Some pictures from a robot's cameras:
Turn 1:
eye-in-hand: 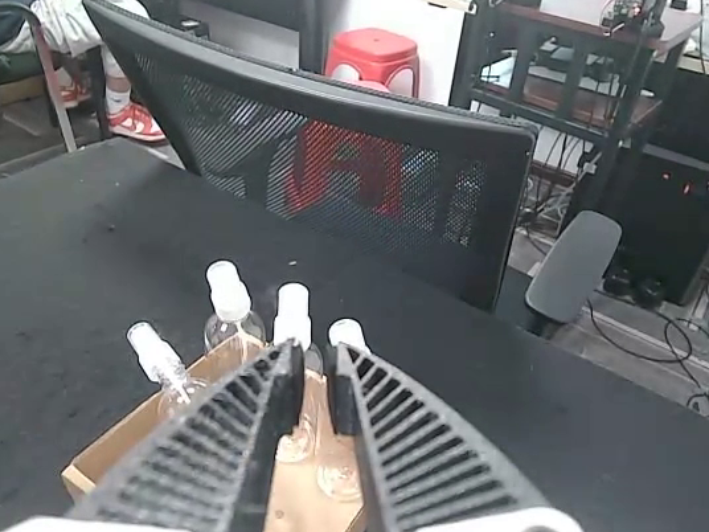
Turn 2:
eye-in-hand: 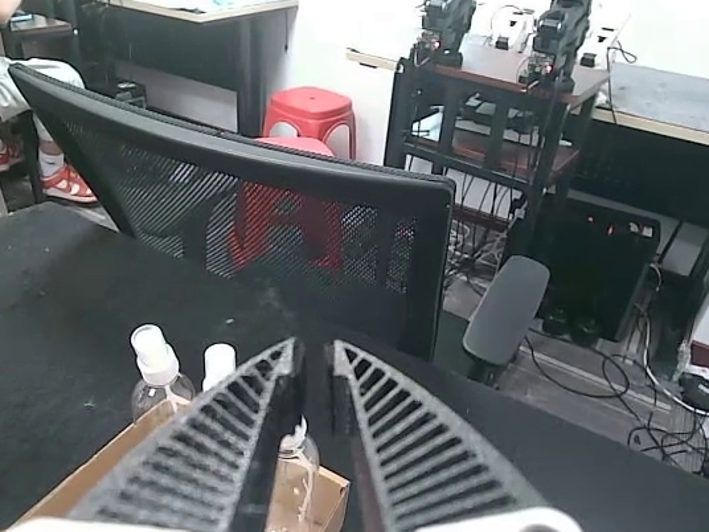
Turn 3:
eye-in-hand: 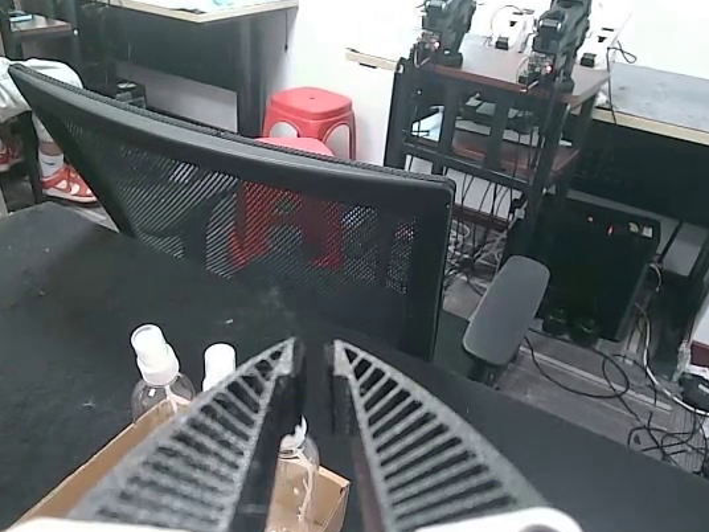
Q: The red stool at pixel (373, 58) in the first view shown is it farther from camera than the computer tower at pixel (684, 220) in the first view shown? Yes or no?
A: yes
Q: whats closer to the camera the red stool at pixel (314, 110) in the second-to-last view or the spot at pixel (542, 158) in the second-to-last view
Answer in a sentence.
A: The spot at pixel (542, 158) in the second-to-last view is closer.
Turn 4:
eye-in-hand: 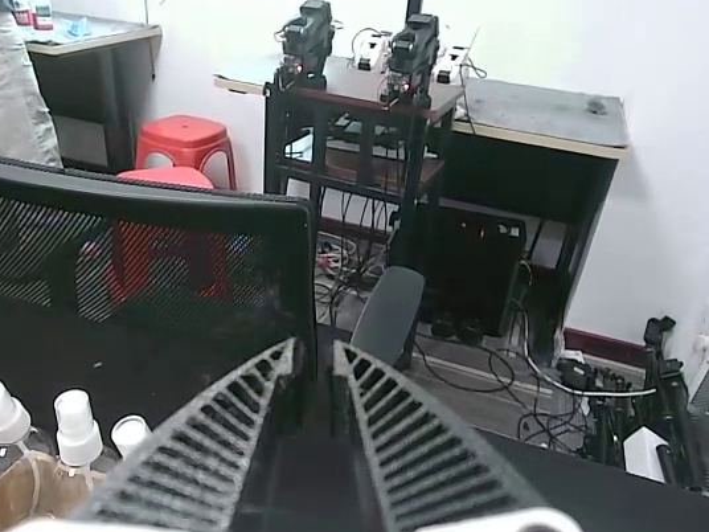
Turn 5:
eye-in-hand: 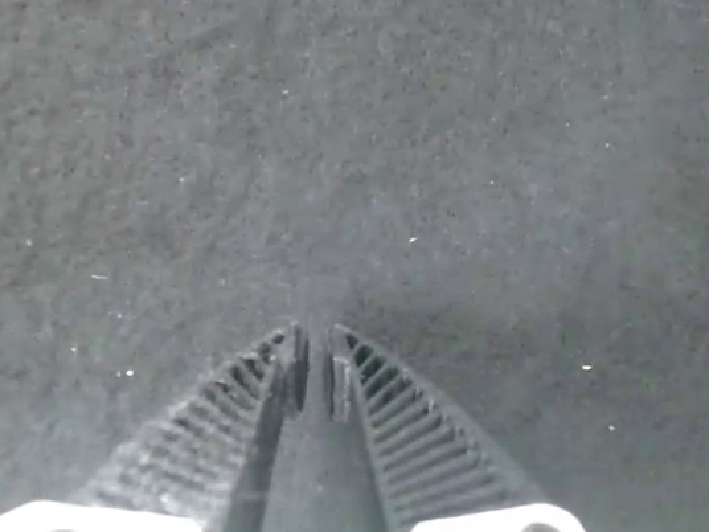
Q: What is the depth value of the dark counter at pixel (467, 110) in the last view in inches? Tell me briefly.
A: 6.3 inches.
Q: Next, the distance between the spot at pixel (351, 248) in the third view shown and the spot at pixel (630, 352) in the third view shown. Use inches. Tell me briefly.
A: Somewhere around 49.0 inches.
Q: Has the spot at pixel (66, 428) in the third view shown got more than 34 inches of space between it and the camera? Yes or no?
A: no
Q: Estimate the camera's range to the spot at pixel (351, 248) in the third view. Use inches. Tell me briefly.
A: Estimated at 19.7 inches.
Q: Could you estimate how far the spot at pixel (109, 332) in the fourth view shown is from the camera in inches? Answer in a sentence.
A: I'd estimate 22.7 inches.
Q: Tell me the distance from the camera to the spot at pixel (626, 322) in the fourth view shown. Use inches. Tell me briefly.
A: About 64.9 inches.
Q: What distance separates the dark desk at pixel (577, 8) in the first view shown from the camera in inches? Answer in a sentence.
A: I'd estimate 42.2 inches.
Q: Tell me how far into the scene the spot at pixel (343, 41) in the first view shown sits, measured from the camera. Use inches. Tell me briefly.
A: About 72.7 inches from the camera.
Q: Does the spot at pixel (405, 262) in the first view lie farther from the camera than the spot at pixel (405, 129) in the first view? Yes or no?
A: yes
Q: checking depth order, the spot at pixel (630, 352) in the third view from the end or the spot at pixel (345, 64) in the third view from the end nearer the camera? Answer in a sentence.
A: The spot at pixel (630, 352) in the third view from the end is nearer the lens.
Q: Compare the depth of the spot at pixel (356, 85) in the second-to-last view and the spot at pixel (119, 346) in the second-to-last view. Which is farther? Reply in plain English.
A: Looks like the spot at pixel (356, 85) in the second-to-last view.
